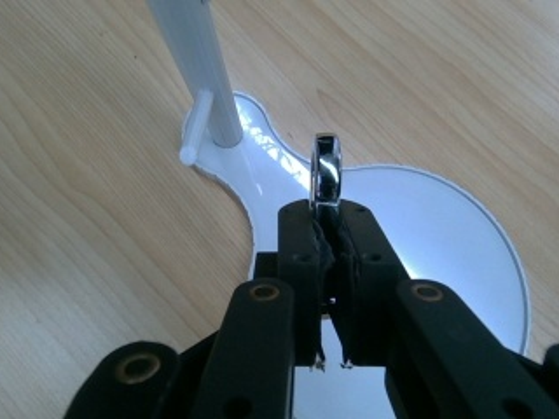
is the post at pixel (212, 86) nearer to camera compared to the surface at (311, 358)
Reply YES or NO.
NO.
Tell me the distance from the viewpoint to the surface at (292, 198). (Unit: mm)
239 mm.
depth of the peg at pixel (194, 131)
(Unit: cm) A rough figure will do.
15 cm.
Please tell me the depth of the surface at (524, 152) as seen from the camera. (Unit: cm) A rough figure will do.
25 cm.
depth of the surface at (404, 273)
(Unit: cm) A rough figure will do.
8 cm.
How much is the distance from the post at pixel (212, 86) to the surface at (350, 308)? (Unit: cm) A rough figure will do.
13 cm.
